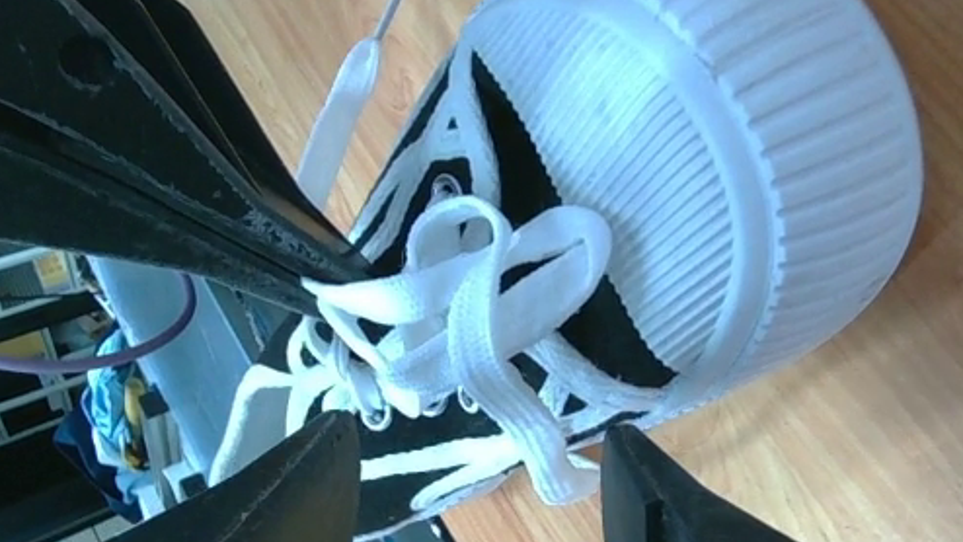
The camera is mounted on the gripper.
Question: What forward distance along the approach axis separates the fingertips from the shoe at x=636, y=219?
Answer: approximately 1.6 cm

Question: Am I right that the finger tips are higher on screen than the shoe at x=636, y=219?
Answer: no

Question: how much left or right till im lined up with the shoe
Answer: right by 2.6 cm

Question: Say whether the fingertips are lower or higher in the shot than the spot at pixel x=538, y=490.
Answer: higher

